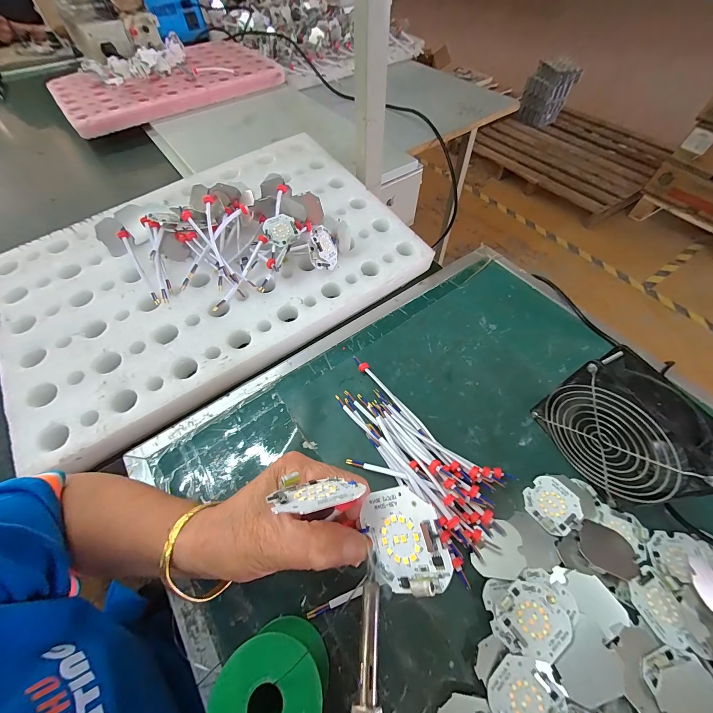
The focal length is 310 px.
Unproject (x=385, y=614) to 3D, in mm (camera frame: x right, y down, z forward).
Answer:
(25, 225, 267)

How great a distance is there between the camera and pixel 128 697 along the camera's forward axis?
20.1 cm

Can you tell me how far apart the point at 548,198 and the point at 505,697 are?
229.9 centimetres

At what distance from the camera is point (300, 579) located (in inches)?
11.03

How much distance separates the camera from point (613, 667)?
0.227 meters

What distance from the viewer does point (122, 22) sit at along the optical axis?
89.5cm

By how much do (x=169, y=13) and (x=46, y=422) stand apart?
4.643 ft

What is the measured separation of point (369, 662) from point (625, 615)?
246 millimetres

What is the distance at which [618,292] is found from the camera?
1.466m

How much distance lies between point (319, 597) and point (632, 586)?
0.264 m

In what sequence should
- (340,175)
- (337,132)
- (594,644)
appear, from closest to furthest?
1. (594,644)
2. (340,175)
3. (337,132)

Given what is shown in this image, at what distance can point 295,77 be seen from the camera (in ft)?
3.029

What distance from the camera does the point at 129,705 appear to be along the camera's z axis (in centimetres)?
19.8

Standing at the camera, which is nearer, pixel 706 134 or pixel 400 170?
pixel 400 170

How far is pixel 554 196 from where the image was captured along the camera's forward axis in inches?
72.93

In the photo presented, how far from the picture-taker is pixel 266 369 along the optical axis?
39.6 centimetres

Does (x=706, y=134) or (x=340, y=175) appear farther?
(x=706, y=134)

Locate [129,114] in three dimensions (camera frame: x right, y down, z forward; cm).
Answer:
(-54.0, -57.7, 73.1)

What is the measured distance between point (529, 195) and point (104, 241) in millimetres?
2235

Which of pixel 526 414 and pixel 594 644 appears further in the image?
pixel 526 414

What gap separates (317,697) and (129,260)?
0.529 m

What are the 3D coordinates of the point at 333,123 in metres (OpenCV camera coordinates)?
(-0.053, -0.546, 0.718)

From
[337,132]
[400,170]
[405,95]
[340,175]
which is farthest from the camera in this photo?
[405,95]
